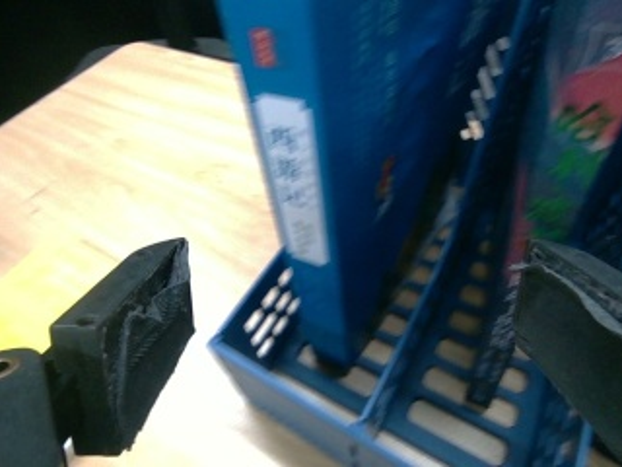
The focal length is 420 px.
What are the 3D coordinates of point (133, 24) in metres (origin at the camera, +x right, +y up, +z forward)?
(-0.703, 0.828, 1.667)

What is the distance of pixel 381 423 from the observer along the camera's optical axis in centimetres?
25.4

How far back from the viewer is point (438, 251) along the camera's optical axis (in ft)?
1.101

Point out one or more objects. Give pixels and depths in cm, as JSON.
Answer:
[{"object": "blue book", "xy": [294, 146], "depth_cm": 14.0}, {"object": "rack", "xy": [411, 417], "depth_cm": 26.1}]

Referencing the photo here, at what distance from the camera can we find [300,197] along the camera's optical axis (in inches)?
6.27

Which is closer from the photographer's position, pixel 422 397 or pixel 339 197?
pixel 339 197

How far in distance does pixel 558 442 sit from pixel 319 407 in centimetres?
11.4

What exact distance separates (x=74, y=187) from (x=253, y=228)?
20.2cm

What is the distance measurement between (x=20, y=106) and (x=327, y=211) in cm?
172.5

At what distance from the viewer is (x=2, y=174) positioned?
456mm

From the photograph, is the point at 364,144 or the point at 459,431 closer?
the point at 364,144

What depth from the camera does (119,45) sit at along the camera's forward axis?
5.503 ft

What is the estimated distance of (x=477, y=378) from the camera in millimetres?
232

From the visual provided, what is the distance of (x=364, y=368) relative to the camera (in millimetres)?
282

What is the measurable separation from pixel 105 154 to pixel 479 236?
389 mm

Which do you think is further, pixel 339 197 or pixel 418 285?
pixel 418 285

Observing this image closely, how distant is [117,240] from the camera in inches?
15.00

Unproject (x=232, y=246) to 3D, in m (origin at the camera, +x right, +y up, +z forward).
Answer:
(-0.067, -0.011, 0.364)
